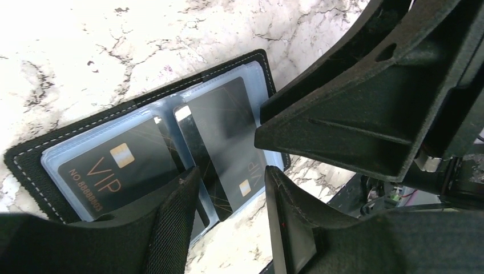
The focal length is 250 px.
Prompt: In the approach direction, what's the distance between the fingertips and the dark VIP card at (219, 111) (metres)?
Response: 0.035 m forward.

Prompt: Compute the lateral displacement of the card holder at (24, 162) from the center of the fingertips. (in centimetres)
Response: 8.8 cm left to line up with the card holder at (24, 162).

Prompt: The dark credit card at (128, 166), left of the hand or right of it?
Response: left

